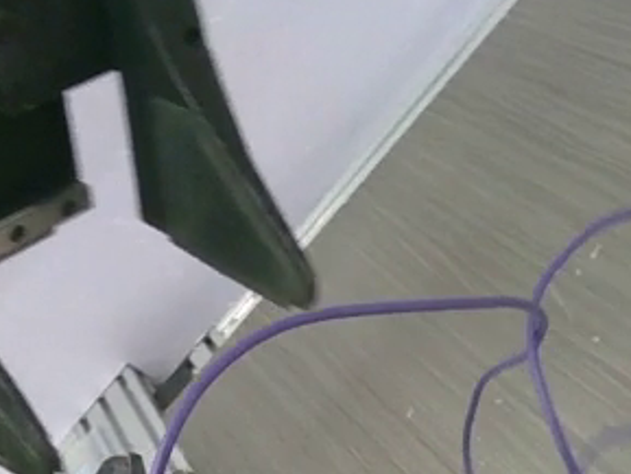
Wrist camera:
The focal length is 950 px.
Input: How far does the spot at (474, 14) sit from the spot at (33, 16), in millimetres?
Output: Close to 681 mm.
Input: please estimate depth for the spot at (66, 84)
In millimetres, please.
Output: Approximately 271 mm.
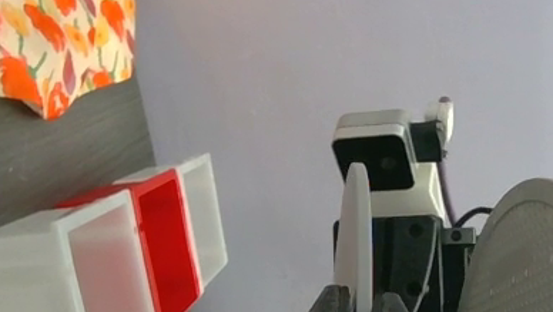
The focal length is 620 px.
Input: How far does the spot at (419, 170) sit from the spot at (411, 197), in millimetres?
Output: Close to 16 mm.
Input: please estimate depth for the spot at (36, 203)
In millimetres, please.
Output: Approximately 552 mm.
